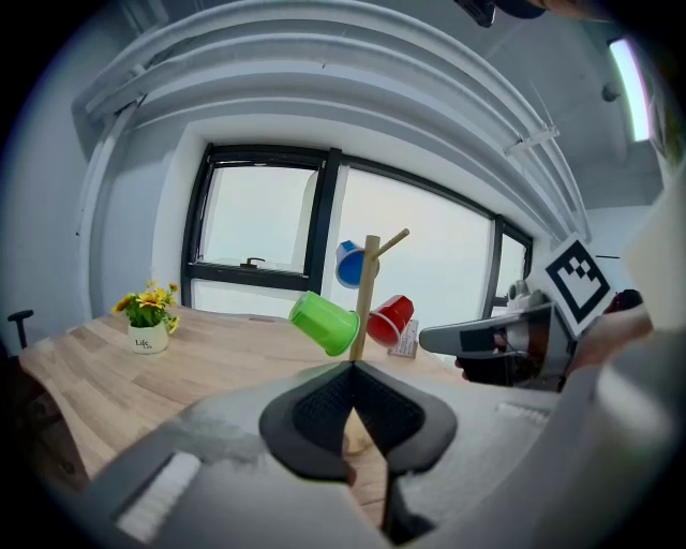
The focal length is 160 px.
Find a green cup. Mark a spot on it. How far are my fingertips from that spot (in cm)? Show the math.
Where the fingertips would meet: pixel (357, 352), depth ~ 11.0 cm
Green cup: pixel (329, 325), depth ~ 19.7 cm
Forward = object depth - fingertip depth = 19.7 - 11.0 = 8.7 cm
Right of the fingertips ~ -3.0 cm
Down from the fingertips ~ 0.5 cm
Straight-line distance = sqrt(forward**2 + right**2 + down**2) = sqrt(8.7**2 + (-3.0)**2 + 0.5**2) = 9.2 cm
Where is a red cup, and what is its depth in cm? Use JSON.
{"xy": [387, 323], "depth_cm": 22.7}
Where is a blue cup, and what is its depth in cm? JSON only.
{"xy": [348, 254], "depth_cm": 24.6}
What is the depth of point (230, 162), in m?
0.818
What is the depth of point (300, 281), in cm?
97.7
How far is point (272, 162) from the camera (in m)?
0.867
